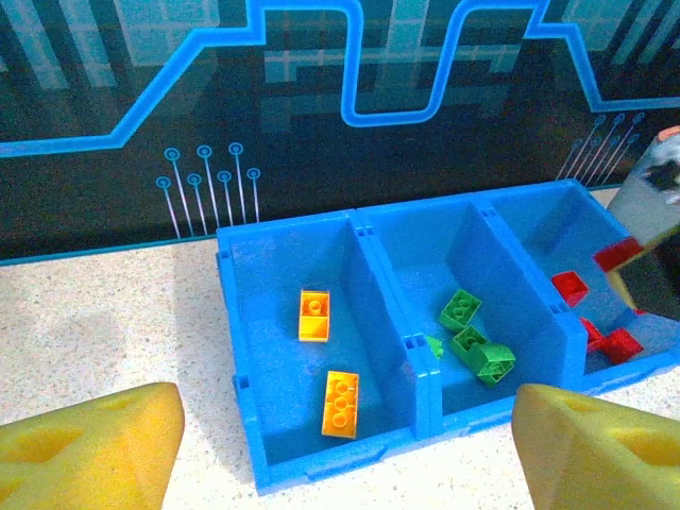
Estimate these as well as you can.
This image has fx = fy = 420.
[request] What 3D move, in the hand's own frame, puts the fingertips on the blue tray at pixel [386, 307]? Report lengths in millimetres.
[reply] Move 37 mm right, 145 mm down and 252 mm forward.
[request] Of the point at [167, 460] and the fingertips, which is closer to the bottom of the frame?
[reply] The point at [167, 460] is closer to the bottom edge than the fingertips.
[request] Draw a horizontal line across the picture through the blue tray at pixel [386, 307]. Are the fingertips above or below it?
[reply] In the picture, the fingertips are below the blue tray at pixel [386, 307].
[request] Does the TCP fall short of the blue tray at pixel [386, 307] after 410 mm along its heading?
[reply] Nope
